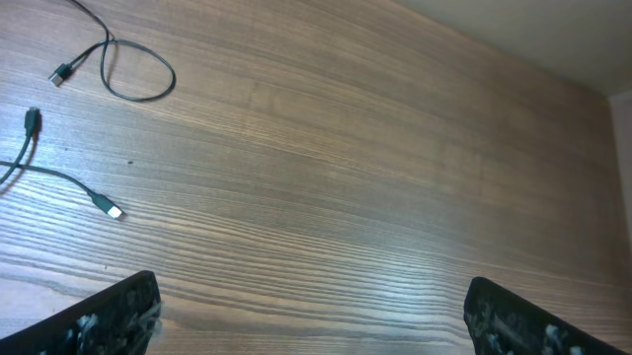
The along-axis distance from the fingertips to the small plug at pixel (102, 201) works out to 272 millimeters.
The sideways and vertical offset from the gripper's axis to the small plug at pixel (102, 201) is 268 millimeters left and 129 millimeters down.
